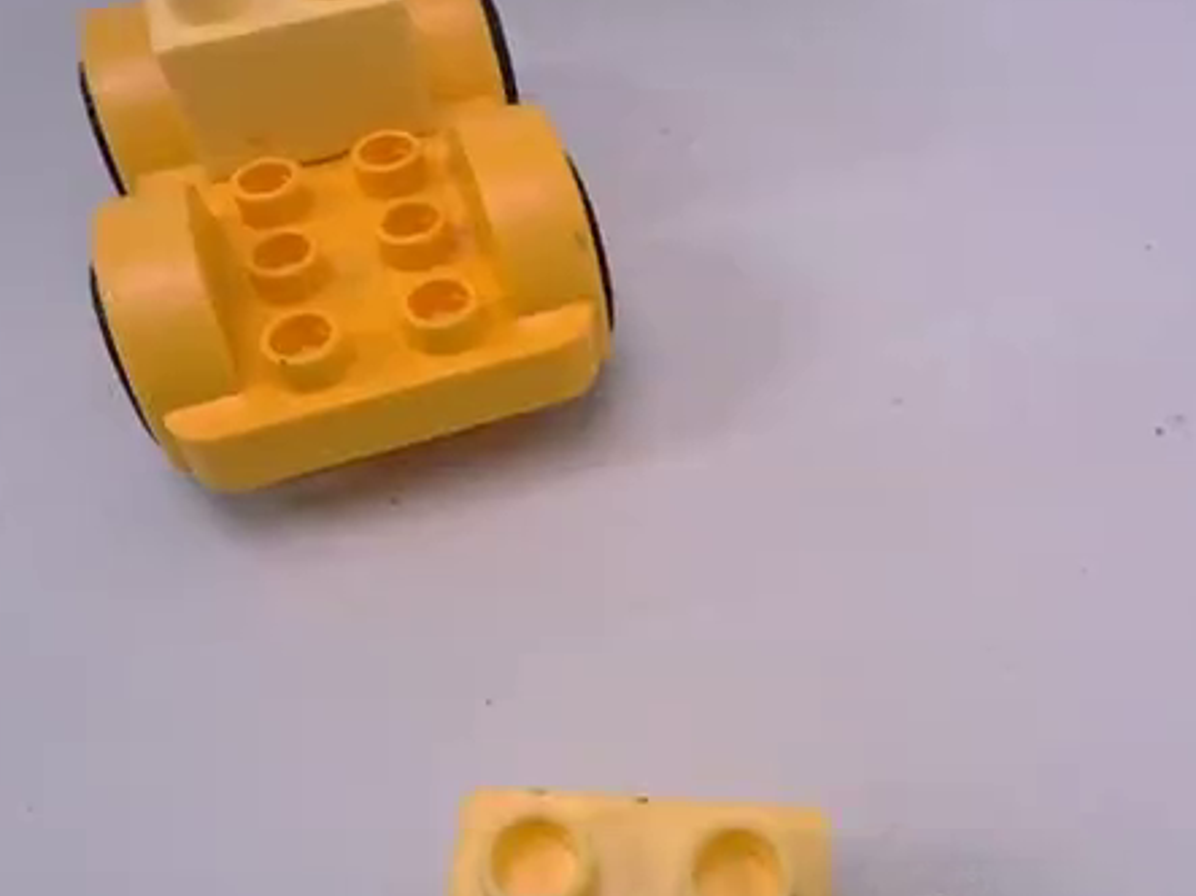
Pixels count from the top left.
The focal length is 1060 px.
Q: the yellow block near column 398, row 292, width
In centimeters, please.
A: 5.5 cm
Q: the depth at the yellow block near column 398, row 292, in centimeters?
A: 12.8 cm
